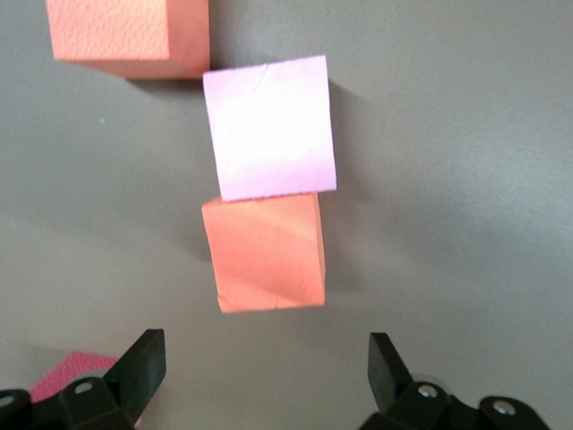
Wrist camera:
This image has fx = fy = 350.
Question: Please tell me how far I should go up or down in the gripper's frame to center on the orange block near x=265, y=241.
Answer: 4.8 cm up

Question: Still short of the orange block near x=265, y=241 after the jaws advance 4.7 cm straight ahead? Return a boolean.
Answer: false

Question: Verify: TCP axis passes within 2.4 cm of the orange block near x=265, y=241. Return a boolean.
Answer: false

